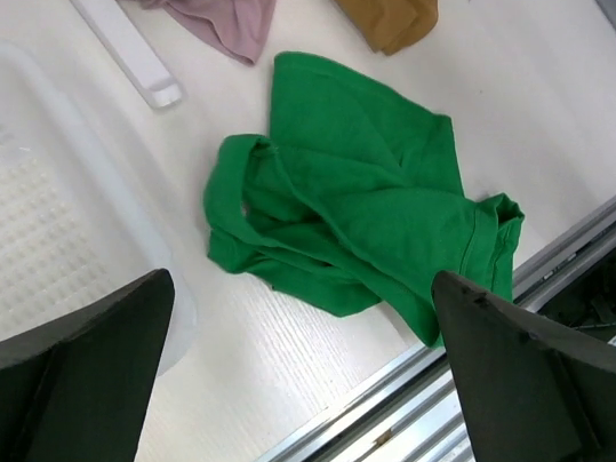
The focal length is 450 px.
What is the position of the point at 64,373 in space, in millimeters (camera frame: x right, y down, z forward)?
(-46, 27, 83)

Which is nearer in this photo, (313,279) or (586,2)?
(313,279)

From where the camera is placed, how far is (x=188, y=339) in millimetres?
295

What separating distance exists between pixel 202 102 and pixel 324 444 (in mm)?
342

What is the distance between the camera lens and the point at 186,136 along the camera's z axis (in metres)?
0.428

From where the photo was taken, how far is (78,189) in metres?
0.380

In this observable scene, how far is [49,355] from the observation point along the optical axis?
0.079 metres

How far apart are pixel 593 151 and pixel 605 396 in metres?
0.570

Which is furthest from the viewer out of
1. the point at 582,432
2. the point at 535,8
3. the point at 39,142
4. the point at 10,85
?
the point at 535,8

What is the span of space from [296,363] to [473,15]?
45.6cm

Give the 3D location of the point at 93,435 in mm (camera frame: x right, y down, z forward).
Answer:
(-46, 43, 95)

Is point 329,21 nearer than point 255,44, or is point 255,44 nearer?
point 255,44

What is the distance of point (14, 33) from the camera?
41.2 cm

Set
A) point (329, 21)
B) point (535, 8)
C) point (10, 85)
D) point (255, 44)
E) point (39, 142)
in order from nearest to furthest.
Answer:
point (10, 85) → point (39, 142) → point (255, 44) → point (329, 21) → point (535, 8)

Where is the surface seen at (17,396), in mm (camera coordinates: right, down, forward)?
(-46, 26, 70)

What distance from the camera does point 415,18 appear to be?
0.495 meters

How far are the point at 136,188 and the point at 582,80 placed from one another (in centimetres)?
54.4

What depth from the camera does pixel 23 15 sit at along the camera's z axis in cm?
41.7

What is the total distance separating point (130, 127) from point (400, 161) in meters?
0.267

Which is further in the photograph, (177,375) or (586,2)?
(586,2)

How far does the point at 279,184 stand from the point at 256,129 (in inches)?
4.01

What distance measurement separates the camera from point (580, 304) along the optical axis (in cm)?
47.7

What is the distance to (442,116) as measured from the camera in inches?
19.16
